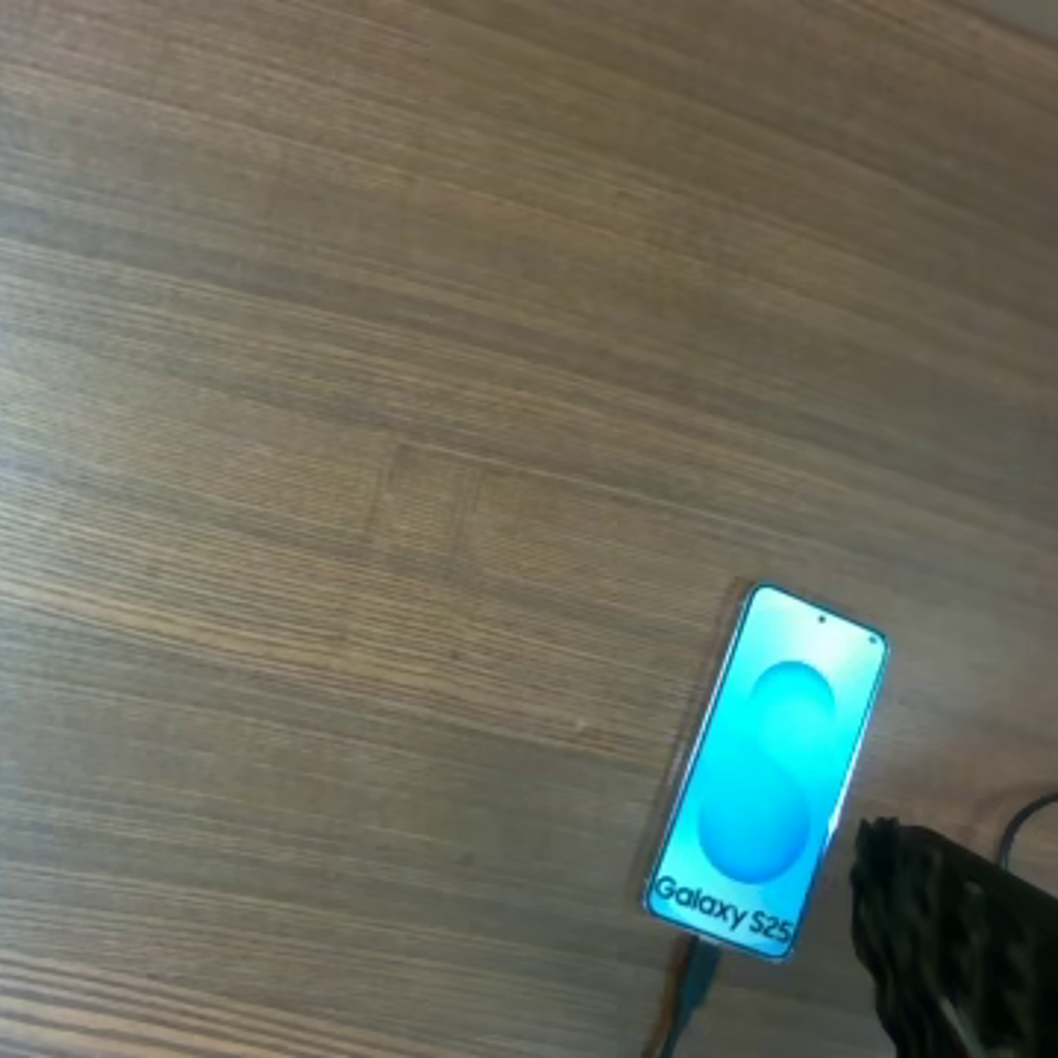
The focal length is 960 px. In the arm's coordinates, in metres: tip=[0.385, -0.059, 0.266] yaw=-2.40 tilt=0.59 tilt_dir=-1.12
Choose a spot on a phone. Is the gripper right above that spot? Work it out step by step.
Phone: at (759, 797)
Spot straight below the gripper: (288, 694)
Offset right in the picture ≈ 0.197 m
Offset up in the picture ≈ -0.042 m
Picture right, in the arm's axes = (cos(yaw), sin(yaw)) = (cos(-2.40), sin(-2.40)) = (-0.737, -0.675)
Picture up, in the arm's axes = (-sin(yaw), cos(yaw)) = (0.675, -0.737)
Move = offset right × picture right + offset up × picture up = 0.197 × (-0.737, -0.675) + (-0.042) × (0.675, -0.737) = (-0.174, -0.102) m
Goal = tip + move = (0.385, -0.059) + (-0.174, -0.102) = (0.211, -0.161) m
Length of the move = √((-0.174)² + (-0.102)²) = 0.202 m
Lined up (within 0.02 m)? 0.202 ≥ 0.02, so no
